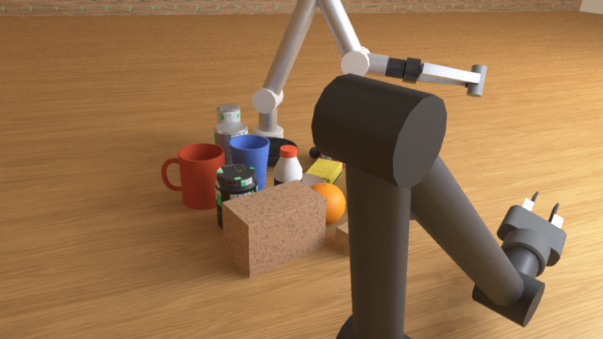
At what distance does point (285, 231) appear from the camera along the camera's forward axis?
0.69 metres

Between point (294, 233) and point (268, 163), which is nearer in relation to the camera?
point (294, 233)

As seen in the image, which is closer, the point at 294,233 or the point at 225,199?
the point at 294,233

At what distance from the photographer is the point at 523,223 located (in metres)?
0.66

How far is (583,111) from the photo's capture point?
4.991ft

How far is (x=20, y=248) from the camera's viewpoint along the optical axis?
0.72 m

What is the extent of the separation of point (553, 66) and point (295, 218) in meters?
2.05

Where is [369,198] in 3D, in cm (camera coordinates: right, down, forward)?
(4.7, 2.0, 29.9)

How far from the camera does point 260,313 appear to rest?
0.61 metres

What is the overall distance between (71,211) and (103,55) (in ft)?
4.76

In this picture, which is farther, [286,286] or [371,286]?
[286,286]

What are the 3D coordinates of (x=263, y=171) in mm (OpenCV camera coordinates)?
(-77, 5, 883)

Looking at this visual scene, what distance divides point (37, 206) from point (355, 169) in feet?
2.55

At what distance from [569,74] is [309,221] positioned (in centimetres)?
186.6

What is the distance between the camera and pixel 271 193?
2.380ft

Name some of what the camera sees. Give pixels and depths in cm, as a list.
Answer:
- box [273,226]: 66.6 cm
- mug [197,174]: 81.9 cm
- cylinder [478,87]: 97.0 cm
- sponge [326,170]: 96.7 cm

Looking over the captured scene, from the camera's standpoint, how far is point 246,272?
26.81 inches

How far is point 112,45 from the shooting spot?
2274 millimetres
